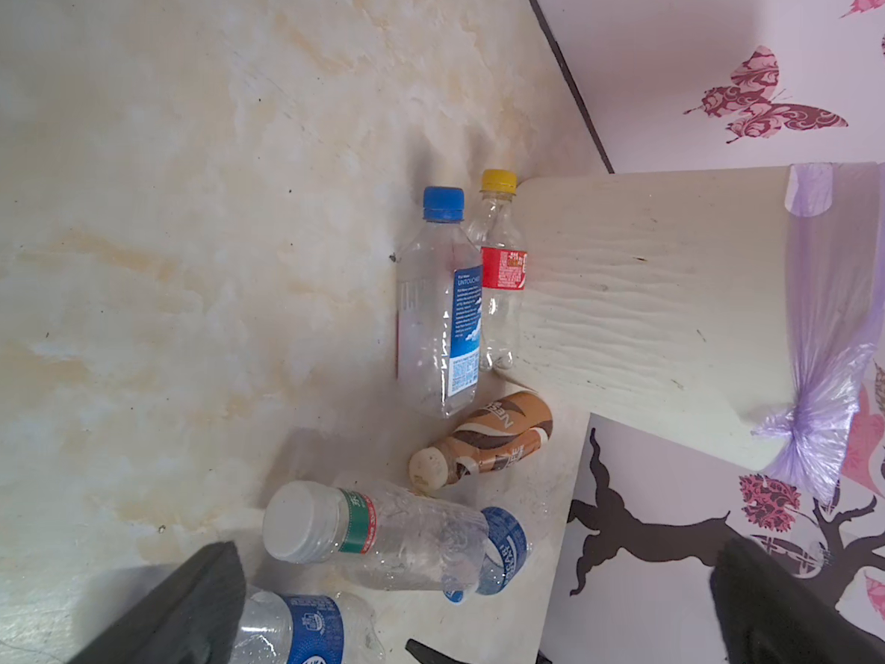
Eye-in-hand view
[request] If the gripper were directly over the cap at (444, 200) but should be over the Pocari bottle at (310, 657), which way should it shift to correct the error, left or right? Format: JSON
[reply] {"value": "left"}
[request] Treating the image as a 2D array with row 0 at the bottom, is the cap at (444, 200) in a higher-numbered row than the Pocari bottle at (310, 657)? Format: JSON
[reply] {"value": "yes"}
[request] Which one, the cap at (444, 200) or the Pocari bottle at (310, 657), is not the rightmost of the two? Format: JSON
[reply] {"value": "the Pocari bottle"}
